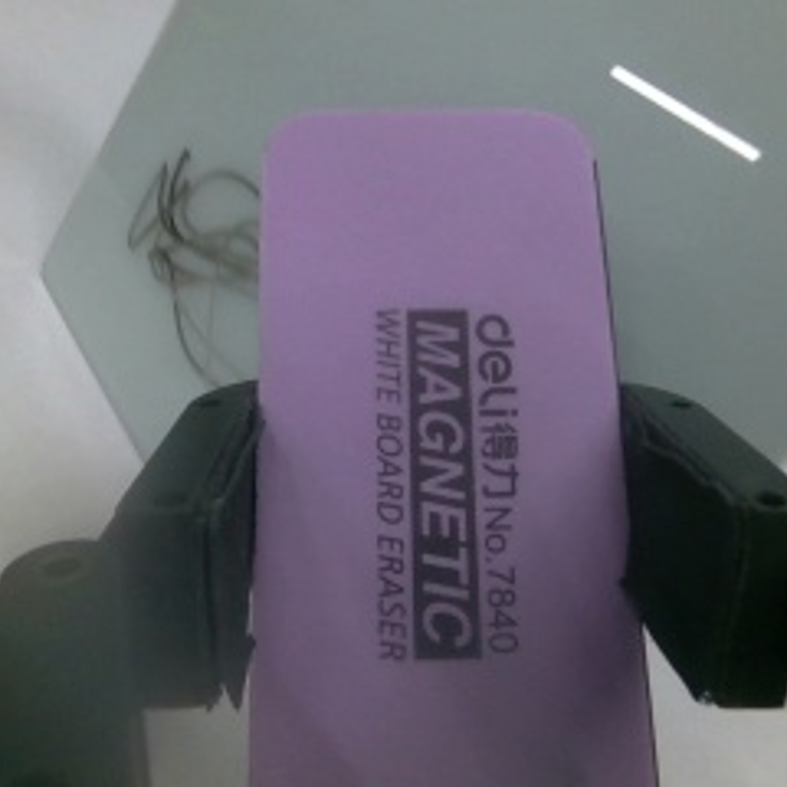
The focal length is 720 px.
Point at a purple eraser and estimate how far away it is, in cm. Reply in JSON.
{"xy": [447, 664], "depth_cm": 7.6}
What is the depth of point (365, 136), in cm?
9.0
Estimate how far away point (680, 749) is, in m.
0.213
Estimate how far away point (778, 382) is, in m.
0.118
